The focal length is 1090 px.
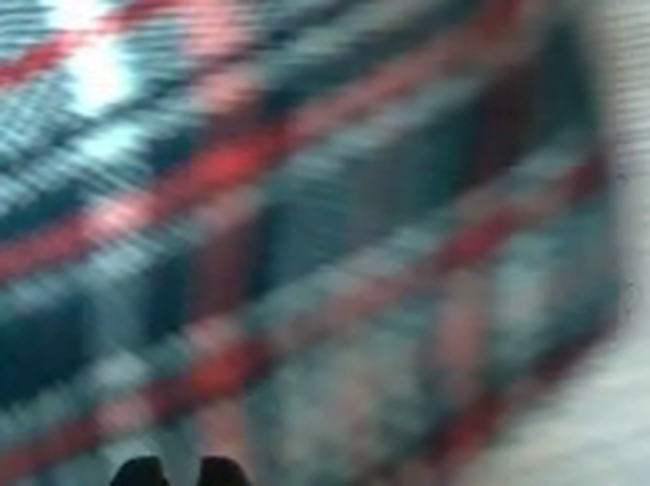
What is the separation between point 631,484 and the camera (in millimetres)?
240

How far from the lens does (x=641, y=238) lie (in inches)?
8.83

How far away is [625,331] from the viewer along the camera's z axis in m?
0.229

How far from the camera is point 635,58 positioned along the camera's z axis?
0.212 metres

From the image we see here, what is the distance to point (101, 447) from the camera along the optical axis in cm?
13.5
